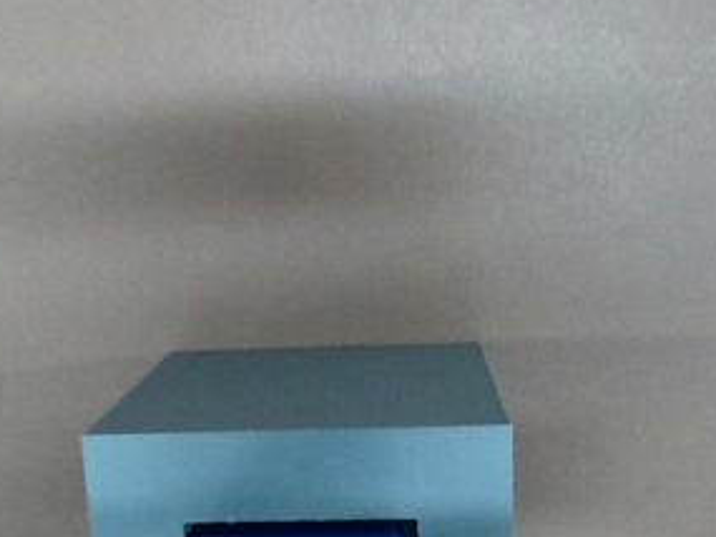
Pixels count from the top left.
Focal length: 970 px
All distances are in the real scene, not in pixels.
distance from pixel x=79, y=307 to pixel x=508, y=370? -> Between pixel x=79, y=307 and pixel x=508, y=370, the distance is 12.5 cm.
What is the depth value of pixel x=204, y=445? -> From the lens, pixel x=204, y=445 is about 20.4 cm away.
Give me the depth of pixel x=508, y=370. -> The camera is separated from pixel x=508, y=370 by 27.8 cm.
